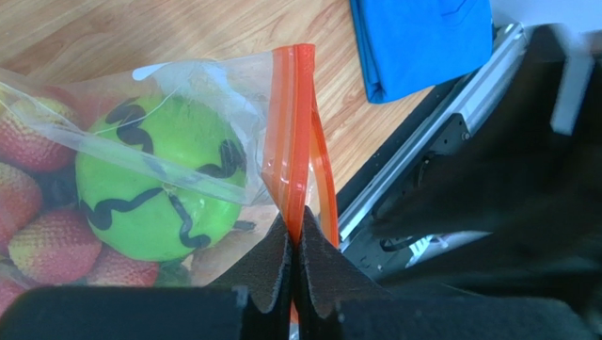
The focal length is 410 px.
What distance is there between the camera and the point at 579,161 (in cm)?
13.2

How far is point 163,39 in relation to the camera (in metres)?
0.322

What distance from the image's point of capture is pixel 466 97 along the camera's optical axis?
57.1 centimetres

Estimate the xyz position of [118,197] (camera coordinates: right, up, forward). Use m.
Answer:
(-0.098, -0.015, 0.216)

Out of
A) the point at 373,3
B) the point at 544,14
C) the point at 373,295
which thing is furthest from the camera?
the point at 544,14

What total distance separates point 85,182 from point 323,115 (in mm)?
258

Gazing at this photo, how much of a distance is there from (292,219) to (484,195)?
101 mm

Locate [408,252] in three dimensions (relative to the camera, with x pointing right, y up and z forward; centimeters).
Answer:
(14.1, -10.8, 53.2)

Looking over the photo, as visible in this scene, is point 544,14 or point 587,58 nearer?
point 587,58

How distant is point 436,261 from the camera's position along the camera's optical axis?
6.30 inches

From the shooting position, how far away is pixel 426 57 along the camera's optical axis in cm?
47.9

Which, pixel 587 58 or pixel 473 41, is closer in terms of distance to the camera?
pixel 587 58

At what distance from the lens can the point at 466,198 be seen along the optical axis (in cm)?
18.2

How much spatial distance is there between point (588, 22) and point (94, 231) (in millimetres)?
687

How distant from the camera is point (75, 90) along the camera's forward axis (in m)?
0.278

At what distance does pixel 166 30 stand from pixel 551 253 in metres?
0.305

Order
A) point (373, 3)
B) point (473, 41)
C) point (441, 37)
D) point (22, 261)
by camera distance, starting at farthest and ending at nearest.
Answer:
point (473, 41), point (441, 37), point (373, 3), point (22, 261)

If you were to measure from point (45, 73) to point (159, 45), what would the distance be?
0.276ft

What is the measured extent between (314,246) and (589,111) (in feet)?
0.334

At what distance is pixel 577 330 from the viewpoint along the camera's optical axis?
3.3 cm

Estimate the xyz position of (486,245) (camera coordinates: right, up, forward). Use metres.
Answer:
(0.065, -0.026, 0.143)

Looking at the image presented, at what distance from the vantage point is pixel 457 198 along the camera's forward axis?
18.3 cm

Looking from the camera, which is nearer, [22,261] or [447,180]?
[447,180]
